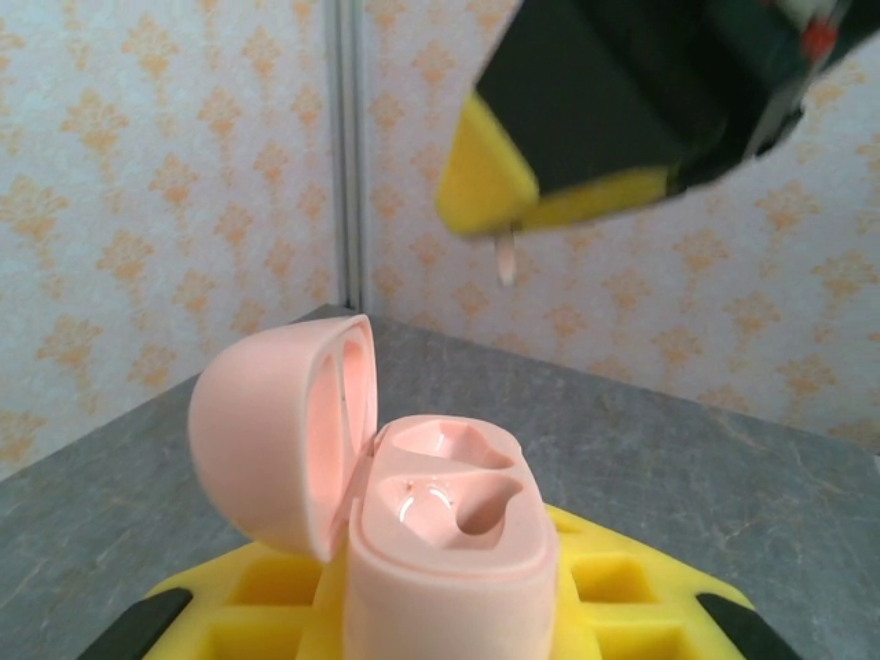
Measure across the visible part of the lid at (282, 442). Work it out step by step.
True size ≈ 2.5 cm
Edge pixels: (282, 327), (282, 550)
Size in the image = 550 − 327 = 223 px
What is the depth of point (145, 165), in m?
0.53
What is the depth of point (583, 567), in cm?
6.7
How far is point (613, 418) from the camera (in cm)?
58.9
